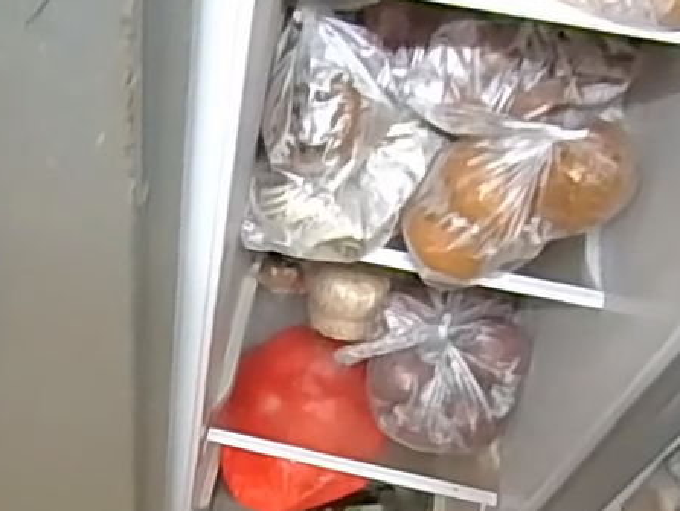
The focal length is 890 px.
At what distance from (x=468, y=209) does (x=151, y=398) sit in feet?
1.101

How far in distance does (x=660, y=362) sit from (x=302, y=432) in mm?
536

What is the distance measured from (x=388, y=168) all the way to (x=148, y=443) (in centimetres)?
36.2

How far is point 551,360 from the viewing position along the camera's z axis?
1034mm

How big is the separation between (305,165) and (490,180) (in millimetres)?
157

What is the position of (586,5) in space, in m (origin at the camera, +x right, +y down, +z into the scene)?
(0.156, -0.160, 0.668)

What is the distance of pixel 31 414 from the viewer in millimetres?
1396

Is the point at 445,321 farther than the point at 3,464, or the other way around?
the point at 3,464

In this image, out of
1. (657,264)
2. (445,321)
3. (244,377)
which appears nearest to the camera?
(657,264)

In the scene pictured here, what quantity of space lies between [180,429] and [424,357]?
0.980ft

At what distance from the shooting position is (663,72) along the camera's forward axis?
88.4 centimetres

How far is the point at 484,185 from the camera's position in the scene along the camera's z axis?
817 millimetres

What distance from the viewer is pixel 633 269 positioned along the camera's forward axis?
2.873 feet

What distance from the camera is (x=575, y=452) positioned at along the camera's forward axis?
2.895 feet

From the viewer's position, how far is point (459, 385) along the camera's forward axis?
1.049 m

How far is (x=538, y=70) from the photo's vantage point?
0.854 meters

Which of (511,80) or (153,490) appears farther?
(153,490)

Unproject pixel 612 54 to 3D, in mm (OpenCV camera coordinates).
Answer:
(231, -170, 886)

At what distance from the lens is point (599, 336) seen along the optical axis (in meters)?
0.902

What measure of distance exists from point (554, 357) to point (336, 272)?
0.920 feet

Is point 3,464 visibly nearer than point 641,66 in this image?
No

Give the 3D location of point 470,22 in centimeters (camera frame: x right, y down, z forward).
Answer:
(10.4, -19.4, 84.0)

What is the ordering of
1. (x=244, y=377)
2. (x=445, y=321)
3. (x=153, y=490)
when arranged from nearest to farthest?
(x=153, y=490) < (x=445, y=321) < (x=244, y=377)
